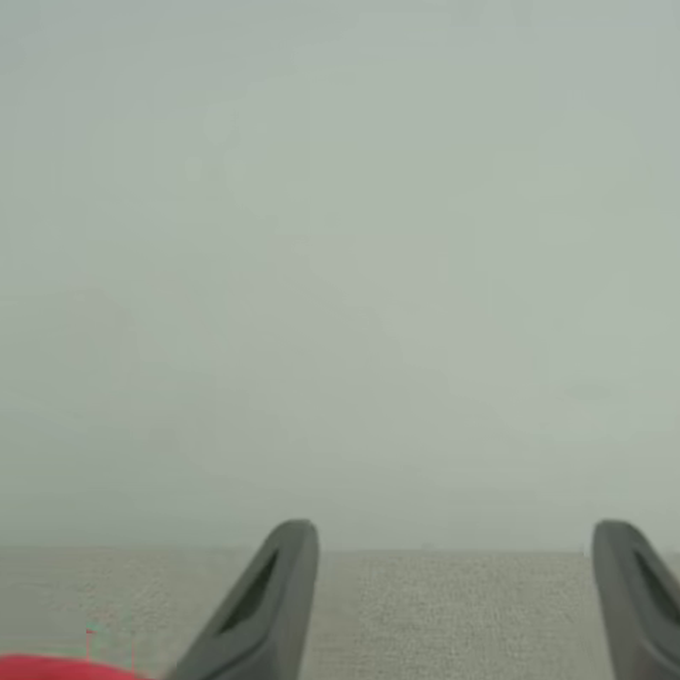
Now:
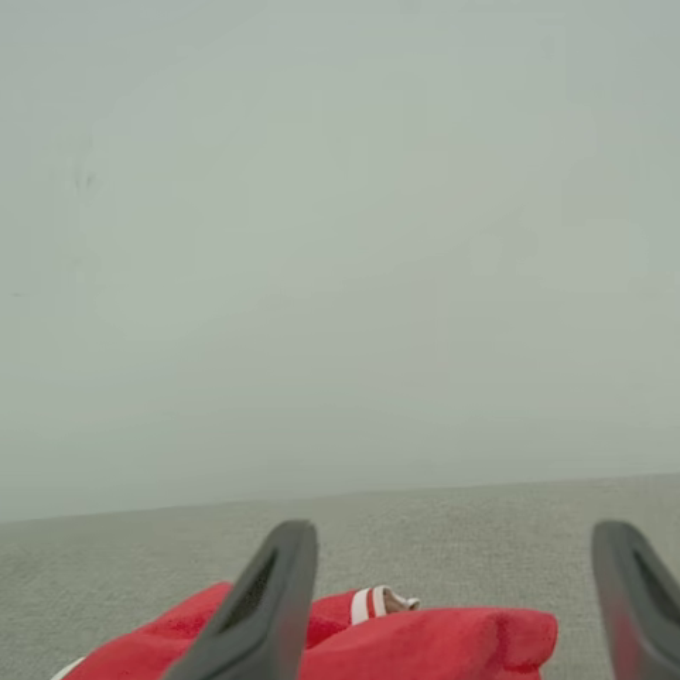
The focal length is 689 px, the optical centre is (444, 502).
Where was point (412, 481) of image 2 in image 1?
[269, 526]
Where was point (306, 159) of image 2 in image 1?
[171, 163]
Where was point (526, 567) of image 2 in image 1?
[360, 668]
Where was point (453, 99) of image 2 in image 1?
[341, 123]
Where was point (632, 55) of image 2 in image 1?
[534, 107]
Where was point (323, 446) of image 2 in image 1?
[170, 480]
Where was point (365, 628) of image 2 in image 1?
out of view
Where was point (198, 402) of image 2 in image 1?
[26, 417]
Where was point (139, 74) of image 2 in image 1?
out of view
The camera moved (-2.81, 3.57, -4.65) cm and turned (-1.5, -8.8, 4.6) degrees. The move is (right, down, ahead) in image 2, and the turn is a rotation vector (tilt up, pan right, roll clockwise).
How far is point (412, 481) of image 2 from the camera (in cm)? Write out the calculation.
Match in image 1: (269, 526)
Lens distortion: small
Without the rotation = (269, 526) rotated by (1.5, 8.8, -4.6) degrees = (380, 517)
Shift in y = 517 - 481 = 36 px
Pixels from centre = 517 - 502 = 15 px
Depth = (focal length × move down - pixels from centre × move ahead) / shift = (689 × 3.57 - 15 × (-4.65)) / 36 = (2459.73 - (-69.75)) / 36 = 2529.48 / 36 = 70.3 cm
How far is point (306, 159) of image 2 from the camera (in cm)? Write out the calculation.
Match in image 1: (171, 163)
Lens distortion: small
Without the rotation = (171, 163) rotated by (1.5, 8.8, -4.6) degrees = (259, 176)
Shift in x = 259 - 306 = -47 px
Pixels from centre = 259 - 444 = -185 px
Depth = (focal length × move right - pixels from centre × move ahead) / shift = (689 × (-2.81) - (-185) × (-4.65)) / (-47) = (-1936.09 - 860.25) / (-47) = -2796.34 / (-47) = 59.5 cm
